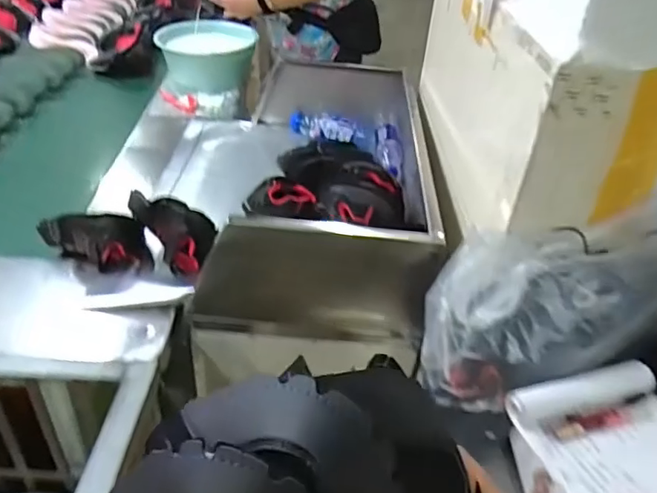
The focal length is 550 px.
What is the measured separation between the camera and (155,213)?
95.2 centimetres

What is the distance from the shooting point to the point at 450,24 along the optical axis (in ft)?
3.43

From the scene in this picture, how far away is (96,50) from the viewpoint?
1.86 metres

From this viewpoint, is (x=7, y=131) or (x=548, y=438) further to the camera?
(x=7, y=131)

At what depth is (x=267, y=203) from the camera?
1089 millimetres

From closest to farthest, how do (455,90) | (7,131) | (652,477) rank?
(652,477), (455,90), (7,131)

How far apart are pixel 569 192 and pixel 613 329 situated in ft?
0.56

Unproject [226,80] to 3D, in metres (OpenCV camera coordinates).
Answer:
(-0.317, -0.513, 1.706)

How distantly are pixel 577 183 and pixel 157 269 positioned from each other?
719 mm

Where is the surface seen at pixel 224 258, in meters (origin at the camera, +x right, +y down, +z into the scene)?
(-0.166, 0.018, 0.884)

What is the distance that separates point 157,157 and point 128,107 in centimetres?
42.7

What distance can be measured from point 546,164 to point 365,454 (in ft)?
1.56

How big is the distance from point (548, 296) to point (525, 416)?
0.481 ft

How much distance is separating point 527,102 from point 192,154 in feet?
2.93

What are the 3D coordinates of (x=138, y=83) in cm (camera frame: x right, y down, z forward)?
(-61.7, -52.9, 179.5)

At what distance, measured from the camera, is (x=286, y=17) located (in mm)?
1518

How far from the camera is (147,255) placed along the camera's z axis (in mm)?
1039

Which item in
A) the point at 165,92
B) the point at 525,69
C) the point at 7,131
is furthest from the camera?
the point at 165,92

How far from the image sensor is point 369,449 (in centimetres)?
29.9

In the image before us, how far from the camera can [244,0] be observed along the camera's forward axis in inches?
57.07

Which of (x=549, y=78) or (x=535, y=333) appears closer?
(x=549, y=78)

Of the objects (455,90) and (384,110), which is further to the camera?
(384,110)

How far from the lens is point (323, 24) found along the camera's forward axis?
1.50 meters
